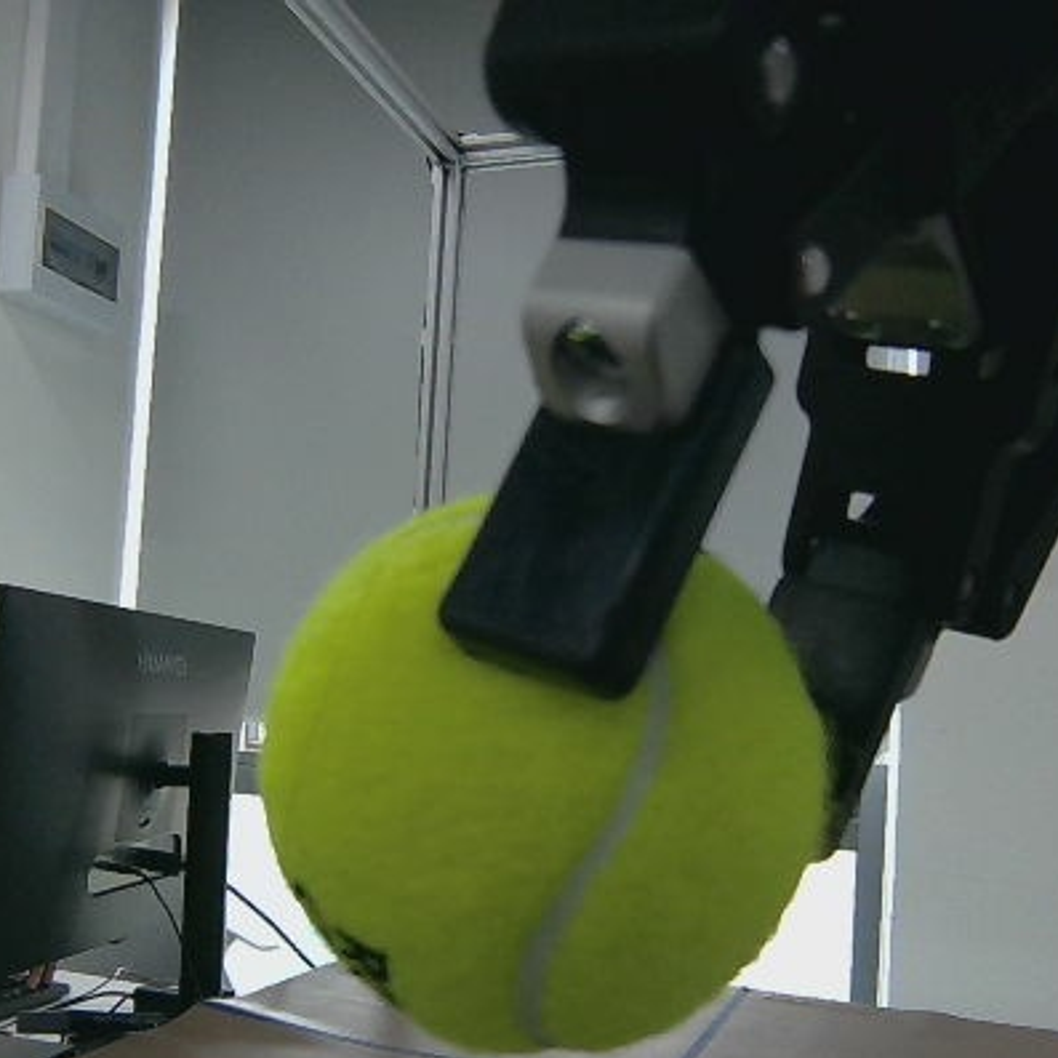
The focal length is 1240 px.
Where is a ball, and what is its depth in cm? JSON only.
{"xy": [547, 864], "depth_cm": 13.1}
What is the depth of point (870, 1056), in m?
1.04
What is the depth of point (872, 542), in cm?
20.0
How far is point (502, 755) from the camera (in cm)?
13.0
